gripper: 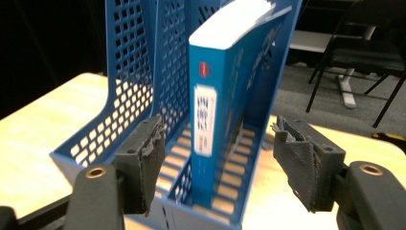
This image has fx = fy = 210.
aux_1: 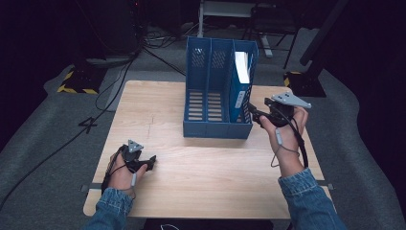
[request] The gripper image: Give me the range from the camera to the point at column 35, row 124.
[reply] 16.9 in
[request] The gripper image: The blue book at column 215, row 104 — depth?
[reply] 7.3 in
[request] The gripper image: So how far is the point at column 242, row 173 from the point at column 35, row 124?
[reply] 17.0 in
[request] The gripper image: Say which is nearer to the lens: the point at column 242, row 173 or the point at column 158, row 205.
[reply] the point at column 158, row 205
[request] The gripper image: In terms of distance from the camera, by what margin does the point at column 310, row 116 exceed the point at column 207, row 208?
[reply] 45.0 in
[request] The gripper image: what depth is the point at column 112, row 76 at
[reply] 13.4 in
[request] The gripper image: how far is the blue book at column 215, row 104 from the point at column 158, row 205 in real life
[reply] 5.0 in
